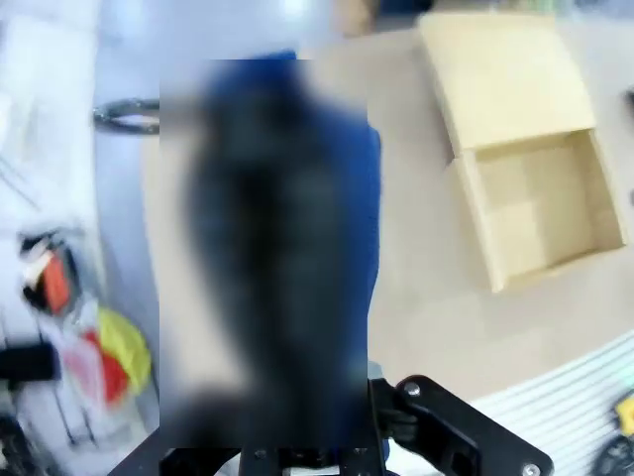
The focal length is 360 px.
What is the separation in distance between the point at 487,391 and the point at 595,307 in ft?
0.772

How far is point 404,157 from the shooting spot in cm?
52.6

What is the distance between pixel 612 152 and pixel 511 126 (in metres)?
0.281

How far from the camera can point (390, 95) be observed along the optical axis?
1.758ft

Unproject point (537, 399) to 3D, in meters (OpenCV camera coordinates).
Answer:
(0.446, 0.315, 0.585)

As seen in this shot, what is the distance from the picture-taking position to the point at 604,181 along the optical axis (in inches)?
16.11

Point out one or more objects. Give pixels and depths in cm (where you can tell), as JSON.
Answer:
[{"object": "pouch", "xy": [286, 247]}, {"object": "box", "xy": [525, 169], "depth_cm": 49.9}]

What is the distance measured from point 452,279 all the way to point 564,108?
0.313 m

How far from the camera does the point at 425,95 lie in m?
0.529

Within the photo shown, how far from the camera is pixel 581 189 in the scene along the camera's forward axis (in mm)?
478

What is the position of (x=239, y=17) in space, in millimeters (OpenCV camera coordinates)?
(-194, -562, 757)

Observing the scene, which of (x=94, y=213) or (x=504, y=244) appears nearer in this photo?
(x=504, y=244)

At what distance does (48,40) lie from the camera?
713mm

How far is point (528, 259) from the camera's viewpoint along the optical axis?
489mm

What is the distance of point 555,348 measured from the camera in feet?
1.540

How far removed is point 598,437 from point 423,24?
0.909 meters

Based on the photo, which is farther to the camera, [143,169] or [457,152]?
[143,169]

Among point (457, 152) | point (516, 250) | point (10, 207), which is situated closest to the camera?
point (457, 152)
